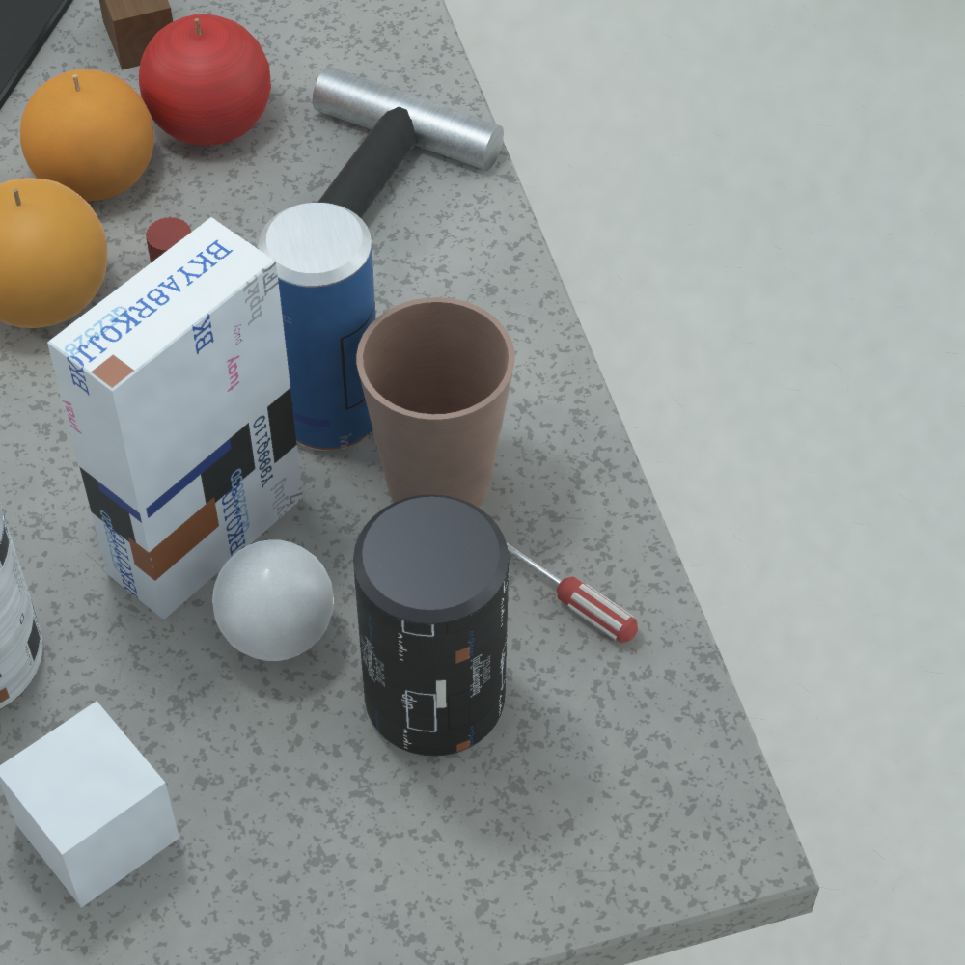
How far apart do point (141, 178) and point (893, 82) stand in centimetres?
134.2

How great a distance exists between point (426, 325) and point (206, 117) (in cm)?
23.1

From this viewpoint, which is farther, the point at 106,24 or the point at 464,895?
the point at 106,24

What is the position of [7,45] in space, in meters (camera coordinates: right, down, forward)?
(-0.283, -0.260, 1.215)

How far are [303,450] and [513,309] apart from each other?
0.145m

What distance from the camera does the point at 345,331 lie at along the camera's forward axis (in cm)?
97.3

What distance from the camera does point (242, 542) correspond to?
3.296 feet

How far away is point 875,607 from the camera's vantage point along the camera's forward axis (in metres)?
1.884

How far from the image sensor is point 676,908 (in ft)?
2.949

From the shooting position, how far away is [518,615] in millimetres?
989

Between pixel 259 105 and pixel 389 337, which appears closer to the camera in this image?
pixel 389 337

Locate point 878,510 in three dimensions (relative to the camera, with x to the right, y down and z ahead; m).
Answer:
(0.378, 0.027, 1.948)

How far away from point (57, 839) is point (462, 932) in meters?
0.179

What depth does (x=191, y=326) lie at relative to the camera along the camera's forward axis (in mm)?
864

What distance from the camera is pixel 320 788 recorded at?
3.060ft

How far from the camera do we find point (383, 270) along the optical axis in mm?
1121
